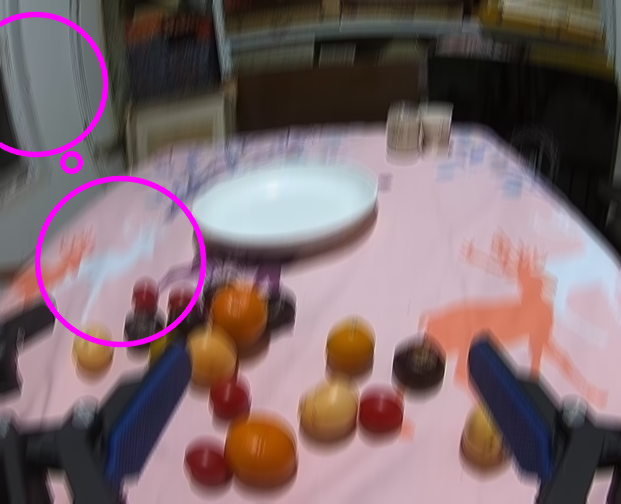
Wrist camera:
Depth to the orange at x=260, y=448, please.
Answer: 17.7 cm or so.
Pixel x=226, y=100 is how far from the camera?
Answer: I'd estimate 144.5 cm.
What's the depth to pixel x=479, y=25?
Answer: About 112.8 cm.
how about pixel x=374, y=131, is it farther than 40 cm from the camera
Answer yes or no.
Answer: Yes.
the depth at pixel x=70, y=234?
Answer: 49.6 cm.
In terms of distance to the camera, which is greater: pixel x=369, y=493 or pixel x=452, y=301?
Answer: Pixel x=452, y=301 sits farther back.
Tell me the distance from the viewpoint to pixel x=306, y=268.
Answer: That's 38.0 cm.
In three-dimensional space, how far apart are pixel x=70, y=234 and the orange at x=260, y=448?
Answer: Approximately 52.5 cm.
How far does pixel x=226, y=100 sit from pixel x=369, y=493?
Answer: They're about 158.7 cm apart.
